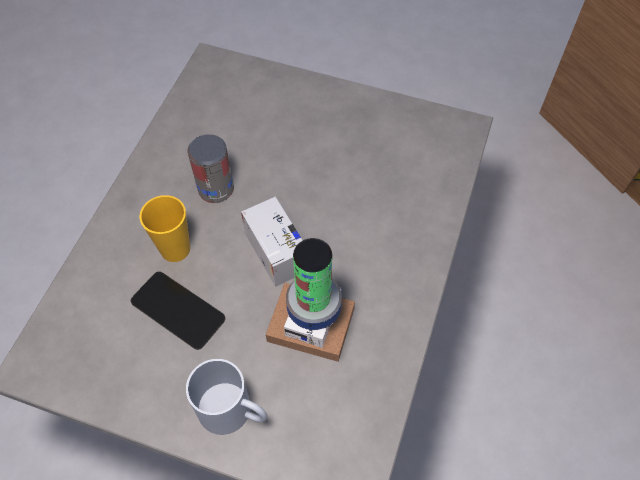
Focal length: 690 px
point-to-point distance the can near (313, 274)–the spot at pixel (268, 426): 275 mm.
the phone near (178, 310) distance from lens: 1128 mm.
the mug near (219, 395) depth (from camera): 1058 mm.
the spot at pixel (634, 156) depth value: 1887 mm.
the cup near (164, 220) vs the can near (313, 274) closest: The can.
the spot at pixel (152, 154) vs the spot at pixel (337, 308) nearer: The spot at pixel (337, 308).
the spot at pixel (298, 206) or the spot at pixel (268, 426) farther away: The spot at pixel (298, 206).
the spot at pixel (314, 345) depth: 1073 mm.
